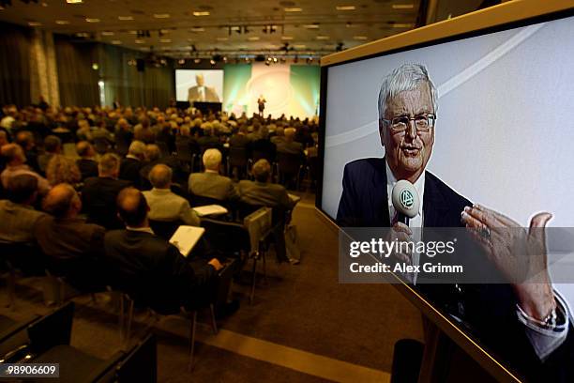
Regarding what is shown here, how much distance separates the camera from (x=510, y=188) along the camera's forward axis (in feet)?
1.96

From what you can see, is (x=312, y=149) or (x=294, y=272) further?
(x=312, y=149)

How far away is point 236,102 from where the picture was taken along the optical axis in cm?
2072

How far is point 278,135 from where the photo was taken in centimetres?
796

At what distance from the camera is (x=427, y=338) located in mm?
1264

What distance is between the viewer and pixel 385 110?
924mm

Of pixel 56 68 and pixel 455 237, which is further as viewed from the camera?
pixel 56 68

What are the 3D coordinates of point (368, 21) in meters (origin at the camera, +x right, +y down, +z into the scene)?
(2.47, -5.17, 10.24)

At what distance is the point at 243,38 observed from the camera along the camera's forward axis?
14289mm

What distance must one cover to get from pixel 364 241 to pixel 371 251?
47 mm

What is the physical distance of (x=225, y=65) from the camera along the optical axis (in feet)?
68.0

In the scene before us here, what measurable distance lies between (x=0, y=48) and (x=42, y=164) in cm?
1277

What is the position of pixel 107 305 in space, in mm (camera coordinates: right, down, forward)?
(-1524, 967, 2859)

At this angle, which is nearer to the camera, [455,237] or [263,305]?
[455,237]

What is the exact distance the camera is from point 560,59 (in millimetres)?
512

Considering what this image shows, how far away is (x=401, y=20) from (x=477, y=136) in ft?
36.2

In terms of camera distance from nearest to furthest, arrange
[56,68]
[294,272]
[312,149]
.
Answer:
[294,272]
[312,149]
[56,68]

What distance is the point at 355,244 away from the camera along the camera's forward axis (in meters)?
1.11

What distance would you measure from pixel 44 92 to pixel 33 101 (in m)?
0.75

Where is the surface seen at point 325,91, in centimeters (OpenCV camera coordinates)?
(15, -39, 133)

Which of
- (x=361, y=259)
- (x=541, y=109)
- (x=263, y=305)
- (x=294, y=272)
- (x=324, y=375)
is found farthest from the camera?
(x=294, y=272)

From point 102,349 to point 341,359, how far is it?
168cm

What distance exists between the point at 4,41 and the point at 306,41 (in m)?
11.9
